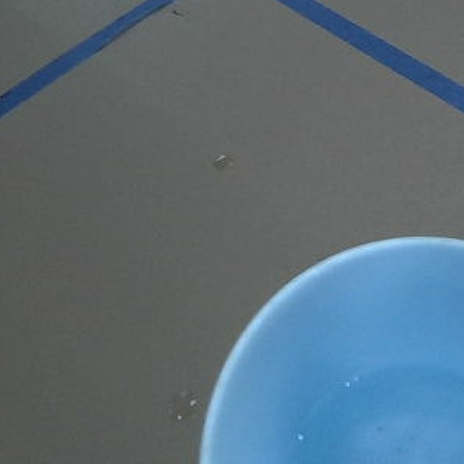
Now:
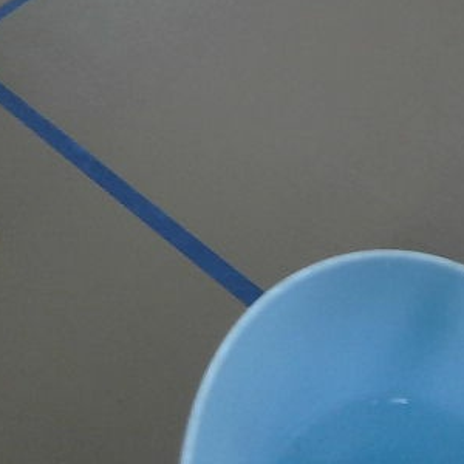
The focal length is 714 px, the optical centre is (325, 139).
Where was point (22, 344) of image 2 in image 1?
out of view
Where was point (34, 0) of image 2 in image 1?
out of view
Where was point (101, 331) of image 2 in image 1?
out of view
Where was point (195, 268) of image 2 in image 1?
out of view
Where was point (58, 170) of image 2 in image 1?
out of view
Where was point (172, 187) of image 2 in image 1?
out of view
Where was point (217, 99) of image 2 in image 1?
out of view
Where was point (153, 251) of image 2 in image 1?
out of view
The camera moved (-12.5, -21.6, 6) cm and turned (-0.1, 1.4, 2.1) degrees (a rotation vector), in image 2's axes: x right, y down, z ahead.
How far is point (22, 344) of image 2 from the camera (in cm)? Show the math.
Match in image 1: out of view, so can't triangulate
Depth by eye ≈ 31.5 cm
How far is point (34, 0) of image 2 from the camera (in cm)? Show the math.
Match in image 1: out of view, so can't triangulate
Depth by eye ≈ 45.7 cm
